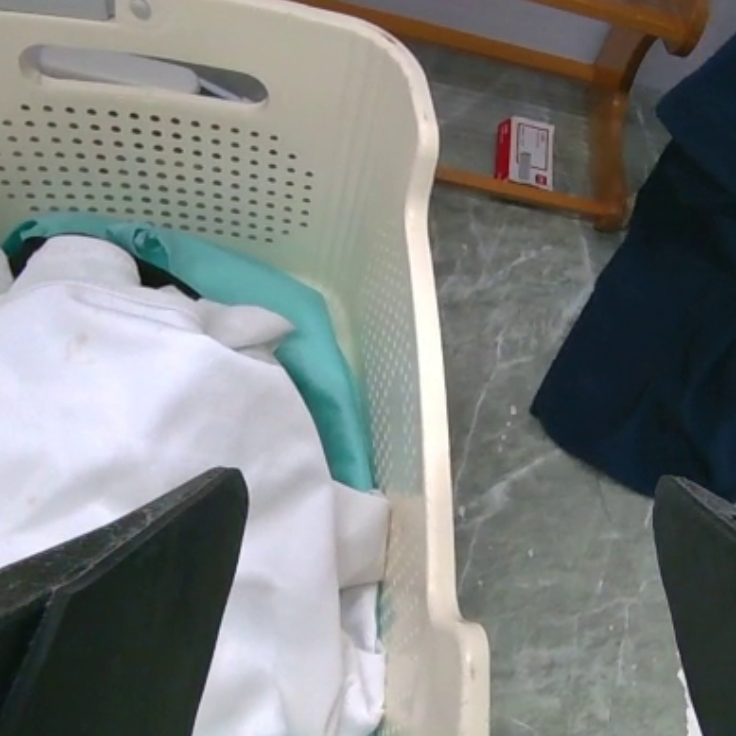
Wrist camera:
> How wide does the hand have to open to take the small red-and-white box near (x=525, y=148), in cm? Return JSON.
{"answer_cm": 4.5}
